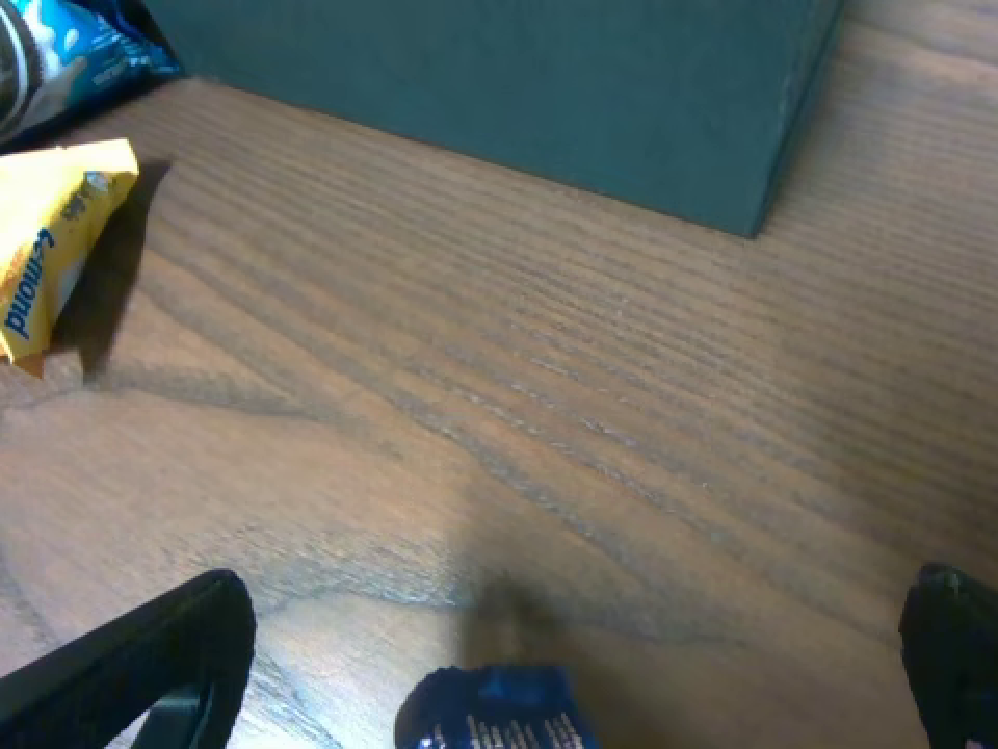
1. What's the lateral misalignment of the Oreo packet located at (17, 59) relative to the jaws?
Left: 16.7cm
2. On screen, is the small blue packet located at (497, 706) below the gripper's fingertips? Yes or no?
Yes
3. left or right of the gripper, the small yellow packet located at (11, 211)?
Left
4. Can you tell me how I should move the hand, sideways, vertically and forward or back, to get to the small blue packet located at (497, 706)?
Left: 1.3cm, then down: 3.2cm, then forward: 1.1cm
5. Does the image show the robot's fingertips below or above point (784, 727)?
Above
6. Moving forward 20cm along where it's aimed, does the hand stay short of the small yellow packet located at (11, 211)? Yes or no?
No
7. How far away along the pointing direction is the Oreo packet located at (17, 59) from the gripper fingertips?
14.8cm
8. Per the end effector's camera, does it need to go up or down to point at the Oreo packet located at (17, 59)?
Up
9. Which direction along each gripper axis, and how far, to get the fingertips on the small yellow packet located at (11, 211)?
Left: 14.8cm, then up: 3.7cm, then forward: 10.5cm
